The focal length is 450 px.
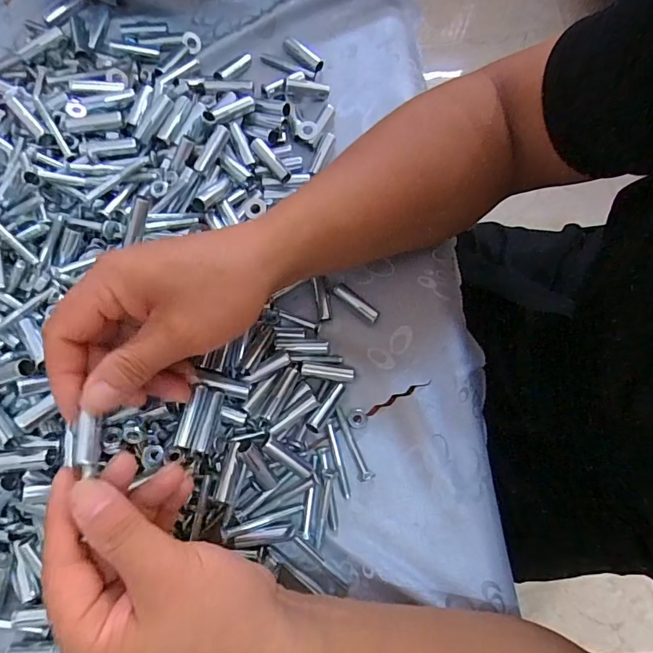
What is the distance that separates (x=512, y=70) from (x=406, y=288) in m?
0.17

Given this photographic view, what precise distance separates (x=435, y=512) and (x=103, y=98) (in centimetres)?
39.1

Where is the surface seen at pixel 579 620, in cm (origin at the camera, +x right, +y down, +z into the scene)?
(55.2, 64.2, 98.5)

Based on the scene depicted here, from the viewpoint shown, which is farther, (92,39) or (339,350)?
(92,39)

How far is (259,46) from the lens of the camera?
388mm

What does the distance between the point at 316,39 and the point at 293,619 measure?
1.445 ft

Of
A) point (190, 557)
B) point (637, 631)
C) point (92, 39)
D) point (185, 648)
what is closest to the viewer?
point (185, 648)

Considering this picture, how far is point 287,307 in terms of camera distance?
347 millimetres

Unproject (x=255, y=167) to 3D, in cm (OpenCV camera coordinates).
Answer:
(-5.7, -12.7, 36.0)

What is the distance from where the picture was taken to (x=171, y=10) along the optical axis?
40.2cm

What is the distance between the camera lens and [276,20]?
38.5cm

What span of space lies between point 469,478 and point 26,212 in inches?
13.92

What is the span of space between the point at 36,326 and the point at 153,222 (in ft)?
0.34

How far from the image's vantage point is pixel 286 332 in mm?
334

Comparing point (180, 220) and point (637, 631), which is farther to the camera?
point (637, 631)

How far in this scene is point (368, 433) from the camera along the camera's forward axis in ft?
1.06

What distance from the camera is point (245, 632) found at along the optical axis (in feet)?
0.67

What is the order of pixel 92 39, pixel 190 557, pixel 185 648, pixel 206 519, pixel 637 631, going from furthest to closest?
pixel 637 631 → pixel 92 39 → pixel 206 519 → pixel 190 557 → pixel 185 648

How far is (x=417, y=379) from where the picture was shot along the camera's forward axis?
33.3 cm

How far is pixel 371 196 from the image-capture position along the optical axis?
279mm

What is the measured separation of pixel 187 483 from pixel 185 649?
0.269ft

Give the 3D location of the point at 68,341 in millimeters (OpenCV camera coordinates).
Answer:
(-130, 8, 227)

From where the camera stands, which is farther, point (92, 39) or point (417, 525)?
point (92, 39)
